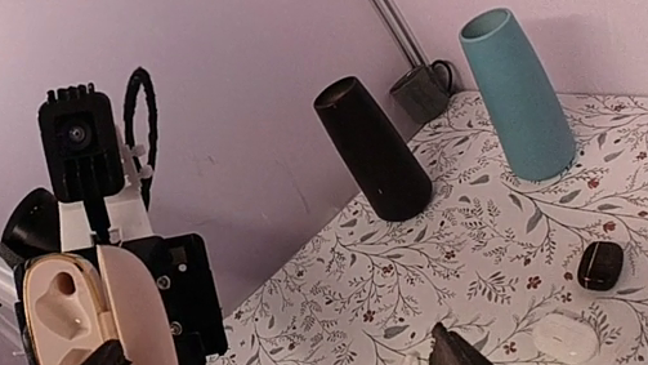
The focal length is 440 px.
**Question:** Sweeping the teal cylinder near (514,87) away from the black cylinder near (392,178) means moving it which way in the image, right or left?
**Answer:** Right.

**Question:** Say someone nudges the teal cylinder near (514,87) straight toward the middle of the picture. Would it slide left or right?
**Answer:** Left.

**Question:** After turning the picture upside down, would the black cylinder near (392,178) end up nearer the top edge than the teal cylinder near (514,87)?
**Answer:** Yes.

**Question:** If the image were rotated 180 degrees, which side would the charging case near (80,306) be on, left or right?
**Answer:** Right.

